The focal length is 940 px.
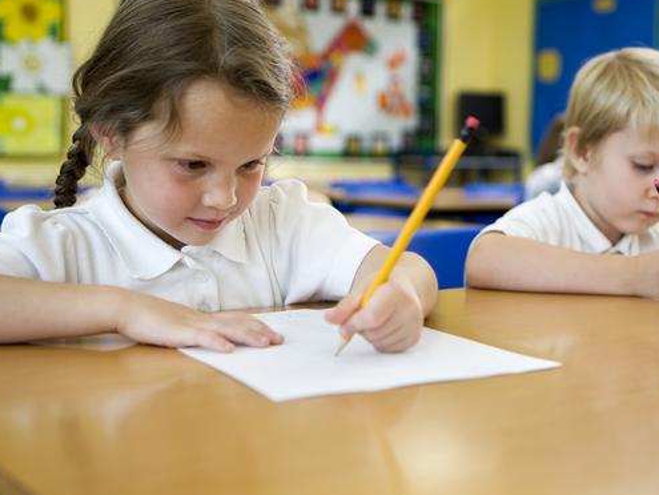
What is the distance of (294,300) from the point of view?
116cm

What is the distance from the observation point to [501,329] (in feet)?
3.04

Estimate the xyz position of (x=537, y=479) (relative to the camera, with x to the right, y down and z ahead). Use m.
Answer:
(0.11, 0.12, 0.48)

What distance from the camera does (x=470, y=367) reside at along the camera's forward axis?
732 mm

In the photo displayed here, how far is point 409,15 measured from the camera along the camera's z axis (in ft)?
24.9

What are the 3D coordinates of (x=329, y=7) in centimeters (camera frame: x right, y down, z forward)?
(0, -183, 718)

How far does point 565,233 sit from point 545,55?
6482 millimetres

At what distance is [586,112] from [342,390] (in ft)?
3.53

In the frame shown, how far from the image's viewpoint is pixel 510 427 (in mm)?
574

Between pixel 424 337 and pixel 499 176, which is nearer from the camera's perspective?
pixel 424 337

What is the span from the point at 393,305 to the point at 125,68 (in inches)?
18.5

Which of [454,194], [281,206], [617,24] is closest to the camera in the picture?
[281,206]

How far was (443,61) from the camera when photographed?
784 centimetres

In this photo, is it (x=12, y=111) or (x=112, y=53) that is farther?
(x=12, y=111)

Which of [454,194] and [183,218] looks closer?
[183,218]

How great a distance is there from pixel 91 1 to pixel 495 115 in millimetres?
3500

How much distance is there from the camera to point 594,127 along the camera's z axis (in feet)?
5.11

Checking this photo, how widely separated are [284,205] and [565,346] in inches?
19.7

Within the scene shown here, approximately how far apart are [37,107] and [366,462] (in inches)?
230

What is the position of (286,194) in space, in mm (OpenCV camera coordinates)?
(-57, -70, 1258)

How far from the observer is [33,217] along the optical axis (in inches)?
40.2

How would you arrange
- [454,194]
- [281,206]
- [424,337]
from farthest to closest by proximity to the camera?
1. [454,194]
2. [281,206]
3. [424,337]

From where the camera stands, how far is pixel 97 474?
1.56 ft
